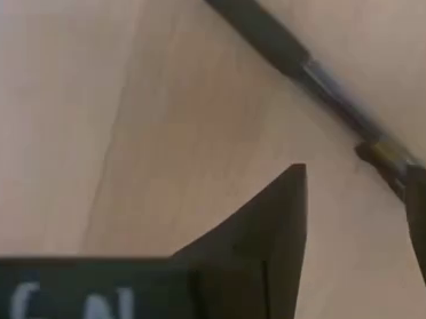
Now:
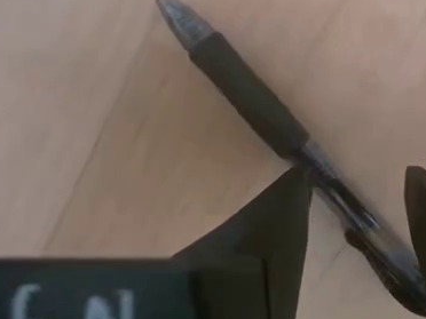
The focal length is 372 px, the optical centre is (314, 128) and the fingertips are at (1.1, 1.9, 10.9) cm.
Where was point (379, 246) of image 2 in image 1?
[387, 156]
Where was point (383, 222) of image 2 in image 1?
[389, 133]
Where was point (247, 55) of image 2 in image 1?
out of view
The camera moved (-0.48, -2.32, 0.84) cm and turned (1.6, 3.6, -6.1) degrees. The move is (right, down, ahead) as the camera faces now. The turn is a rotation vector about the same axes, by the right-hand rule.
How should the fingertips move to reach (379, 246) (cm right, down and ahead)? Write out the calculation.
Same point in image 1: (387, 156)
Lens distortion: small
Without the rotation = (387, 156) rotated by (-1.6, -3.6, 6.1) degrees = (359, 172)
Parallax in y = 172 - 246 = -74 px
Pixels from centre = 172 - 128 = 44 px
Depth = (focal length * move down - pixels from centre * move ahead) / parallax = (372 * (-2.32) - 44 * 0.84) / (-74) = (-863.04 - 36.96) / (-74) = -900 / (-74) = 12.2 cm
Right of the camera = (x - centre x) * depth / focal length = (379 - 314) * 12.2 / 372 = 2.1 cm
Down from the camera = (y - centre y) * depth / focal length = (246 - 128) * 12.2 / 372 = 3.9 cm
From the fingertips = (right, down, depth) - fingertips = (2.1, 3.9, 12.2) - (1.1, 1.9, 10.9) = (1.0, 2.0, 1.3) cm
Would closing now pinch that exact spot? no
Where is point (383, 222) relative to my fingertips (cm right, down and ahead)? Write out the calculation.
Same point in image 1: (389, 133)
Lens distortion: small
Without the rotation = (389, 133) rotated by (-1.6, -3.6, 6.1) degrees = (364, 150)
Parallax in y = 150 - 222 = -72 px
Pixels from centre = 150 - 128 = 22 px
Depth = (focal length * move down - pixels from centre * move ahead) / parallax = (372 * (-2.32) - 22 * 0.84) / (-72) = (-863.04 - 18.48) / (-72) = -881.52 / (-72) = 12.2 cm
Right of the camera = (x - centre x) * depth / focal length = (383 - 314) * 12.2 / 372 = 2.3 cm
Down from the camera = (y - centre y) * depth / focal length = (222 - 128) * 12.2 / 372 = 3.1 cm
From the fingertips = (right, down, depth) - fingertips = (2.3, 3.1, 12.2) - (1.1, 1.9, 10.9) = (1.2, 1.2, 1.3) cm
Would closing now pinch that exact spot? maybe
